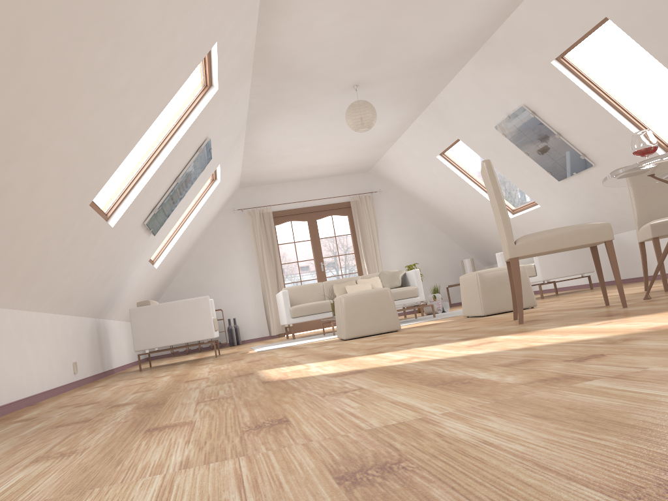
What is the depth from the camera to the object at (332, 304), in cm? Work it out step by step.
Opposite edges: (332, 286), (332, 316)
Actual size across the view ≈ 34.6 cm
Size in pixels = 316 − 286 = 30 px
Focal length ≈ 580 px
Distance = focal length × actual size / size in pixels = 580 × 34.6 / 30 = 668.9 cm
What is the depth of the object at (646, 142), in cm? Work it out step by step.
Opposite edges: (645, 129), (645, 157)
Actual size across the view ≈ 15.9 cm
Size in pixels = 157 − 129 = 28 px
Distance = focal length × actual size / size in pixels = 580 × 15.9 / 28 = 329.4 cm
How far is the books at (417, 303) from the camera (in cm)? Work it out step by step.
Opposite edges: (403, 304), (432, 303)
Actual size across the view ≈ 33.9 cm
Size in pixels = √((432 − 403)² + (304 − 303)²) = 29 px
Distance = focal length × actual size / size in pixels = 580 × 33.9 / 29 = 678.0 cm
